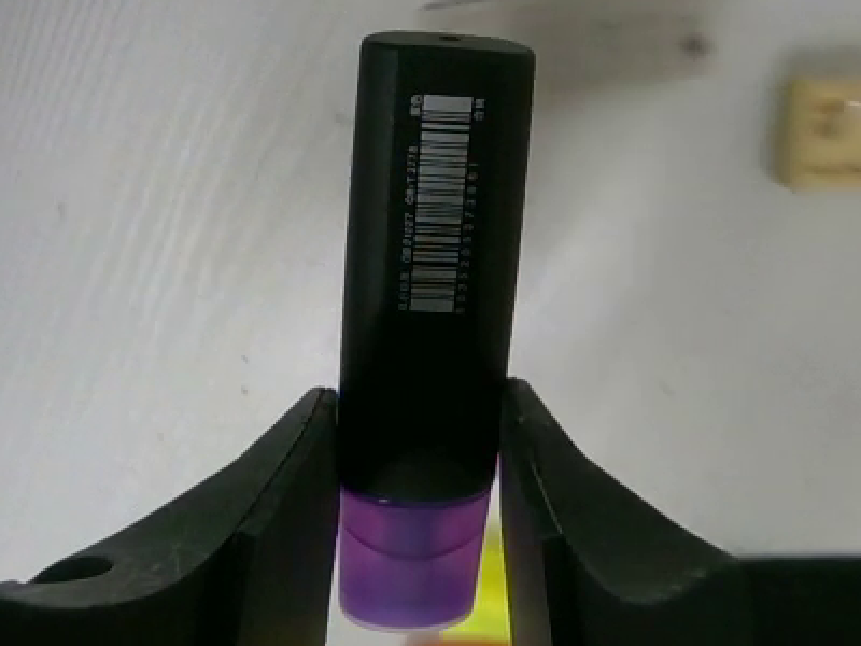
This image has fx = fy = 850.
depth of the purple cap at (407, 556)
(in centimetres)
About 13.9 centimetres from the camera.
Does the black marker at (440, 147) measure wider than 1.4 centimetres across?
Yep.
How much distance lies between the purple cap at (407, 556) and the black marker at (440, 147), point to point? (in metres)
~0.067 metres
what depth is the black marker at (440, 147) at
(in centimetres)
11.6 centimetres.
